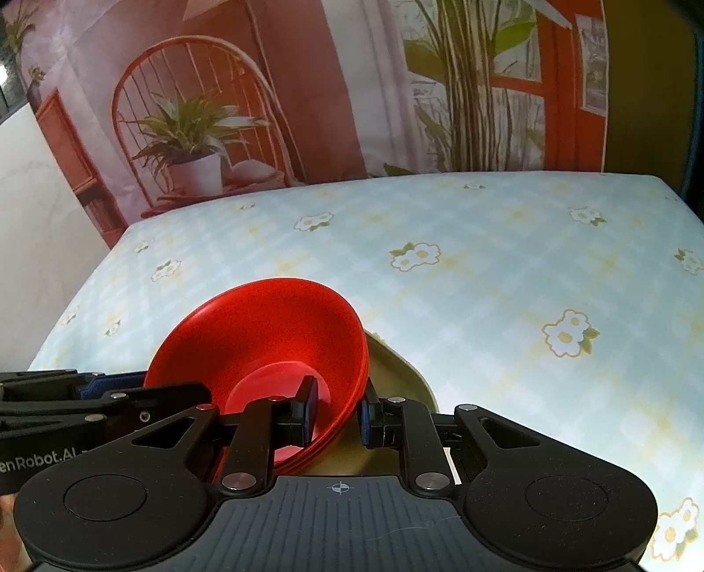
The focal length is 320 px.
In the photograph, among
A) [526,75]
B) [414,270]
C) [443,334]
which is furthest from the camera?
[526,75]

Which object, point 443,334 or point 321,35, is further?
point 321,35

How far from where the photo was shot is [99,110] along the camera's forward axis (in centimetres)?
48.4

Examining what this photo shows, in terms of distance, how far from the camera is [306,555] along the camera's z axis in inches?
1.54

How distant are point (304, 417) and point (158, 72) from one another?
637 mm

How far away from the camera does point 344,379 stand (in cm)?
15.0

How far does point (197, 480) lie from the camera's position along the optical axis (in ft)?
0.172

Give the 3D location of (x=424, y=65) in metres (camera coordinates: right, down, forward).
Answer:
(0.117, -0.327, 0.345)

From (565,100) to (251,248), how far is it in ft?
1.544

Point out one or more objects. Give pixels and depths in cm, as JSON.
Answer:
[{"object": "potted plant", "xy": [189, 145], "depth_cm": 53.0}]

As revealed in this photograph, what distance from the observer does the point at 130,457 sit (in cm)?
5.5

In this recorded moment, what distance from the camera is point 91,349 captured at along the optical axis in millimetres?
320

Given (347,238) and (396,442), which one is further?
(347,238)

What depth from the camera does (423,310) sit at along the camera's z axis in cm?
24.4

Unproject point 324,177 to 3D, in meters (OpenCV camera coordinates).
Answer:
(-0.022, -0.224, 0.536)

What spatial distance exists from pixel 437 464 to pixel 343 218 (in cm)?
33.0

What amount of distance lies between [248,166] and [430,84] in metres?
0.346

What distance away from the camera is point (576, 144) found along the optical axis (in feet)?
1.115
